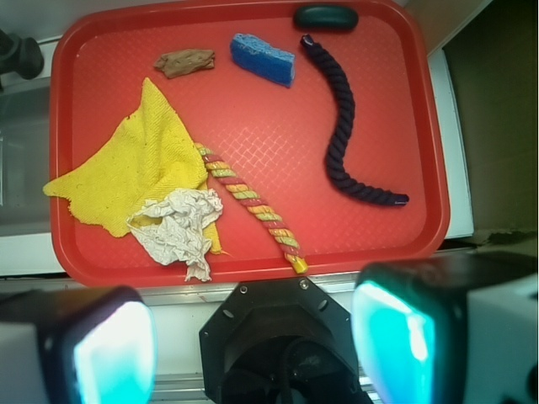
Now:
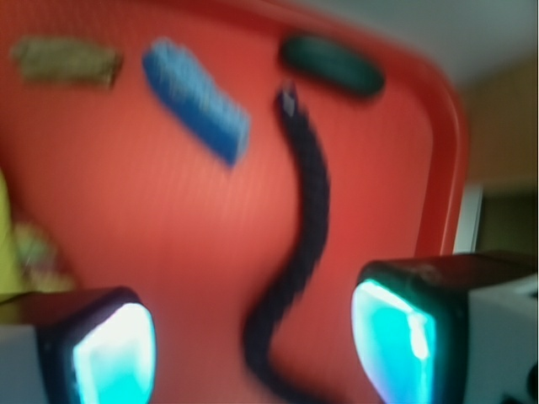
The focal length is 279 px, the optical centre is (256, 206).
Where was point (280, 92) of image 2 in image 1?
[303, 41]
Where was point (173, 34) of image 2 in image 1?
[239, 32]
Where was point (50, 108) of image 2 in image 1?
[192, 87]
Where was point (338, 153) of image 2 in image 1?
[345, 62]
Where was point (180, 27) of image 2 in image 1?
[241, 27]
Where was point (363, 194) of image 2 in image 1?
[367, 79]
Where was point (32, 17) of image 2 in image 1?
[162, 45]
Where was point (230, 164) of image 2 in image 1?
[290, 86]
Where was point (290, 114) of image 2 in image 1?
[313, 51]
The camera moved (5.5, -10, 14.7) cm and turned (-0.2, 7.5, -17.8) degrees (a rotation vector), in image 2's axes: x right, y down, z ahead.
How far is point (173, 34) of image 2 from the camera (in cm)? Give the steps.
Same point in image 1: (239, 32)
Lens distortion: too large to triangulate
Depth by eye ~ 16.8 cm
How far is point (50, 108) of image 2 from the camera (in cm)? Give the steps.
Same point in image 1: (192, 87)
Lens distortion: too large to triangulate
Depth by eye ~ 15.4 cm
